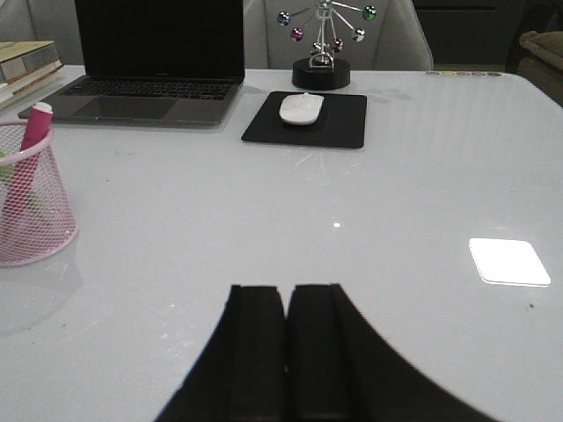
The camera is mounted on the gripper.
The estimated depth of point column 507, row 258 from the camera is 0.376 m.
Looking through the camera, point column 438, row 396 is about 0.070 m away.
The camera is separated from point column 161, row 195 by 0.469 m.
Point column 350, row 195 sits 0.465 m from the camera.
